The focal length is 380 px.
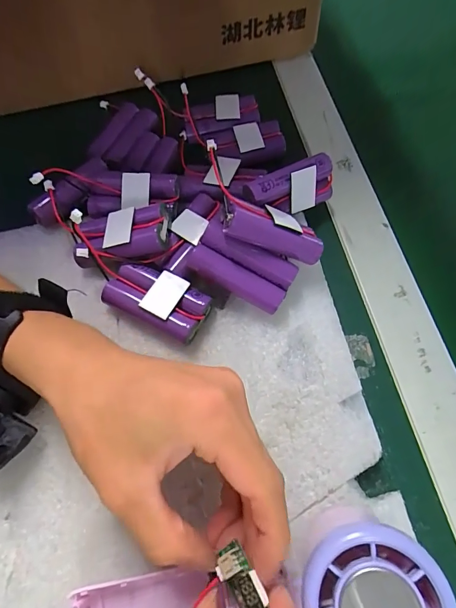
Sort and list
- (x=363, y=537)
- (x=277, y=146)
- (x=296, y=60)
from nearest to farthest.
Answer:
(x=363, y=537), (x=277, y=146), (x=296, y=60)

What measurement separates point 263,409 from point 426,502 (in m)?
0.10

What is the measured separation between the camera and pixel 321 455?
214mm

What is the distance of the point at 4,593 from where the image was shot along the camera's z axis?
0.633 feet

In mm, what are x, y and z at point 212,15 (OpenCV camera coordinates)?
(-13, -237, 309)

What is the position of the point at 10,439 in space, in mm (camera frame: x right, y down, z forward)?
(-115, 72, 198)

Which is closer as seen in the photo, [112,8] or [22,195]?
[112,8]

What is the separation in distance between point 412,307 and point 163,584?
22.4 centimetres

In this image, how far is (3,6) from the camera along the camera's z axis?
263 millimetres

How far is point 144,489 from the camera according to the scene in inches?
6.09

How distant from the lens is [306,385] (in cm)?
23.3

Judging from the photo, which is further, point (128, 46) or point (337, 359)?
point (128, 46)

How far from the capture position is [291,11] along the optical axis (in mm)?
347

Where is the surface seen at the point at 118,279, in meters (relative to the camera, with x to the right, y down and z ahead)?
(-0.073, -0.017, 0.251)

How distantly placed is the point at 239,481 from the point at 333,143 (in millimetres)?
298

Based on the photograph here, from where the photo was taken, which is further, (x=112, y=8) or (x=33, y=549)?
(x=112, y=8)

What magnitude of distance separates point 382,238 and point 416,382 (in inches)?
4.41

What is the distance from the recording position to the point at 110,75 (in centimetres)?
37.7

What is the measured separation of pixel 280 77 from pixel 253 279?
0.26m

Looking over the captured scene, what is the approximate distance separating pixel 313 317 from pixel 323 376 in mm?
40

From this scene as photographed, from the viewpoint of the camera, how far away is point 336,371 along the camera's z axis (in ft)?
0.78

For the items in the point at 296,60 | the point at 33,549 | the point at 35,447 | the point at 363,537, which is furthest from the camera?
the point at 296,60

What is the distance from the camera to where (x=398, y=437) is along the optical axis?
22.8cm
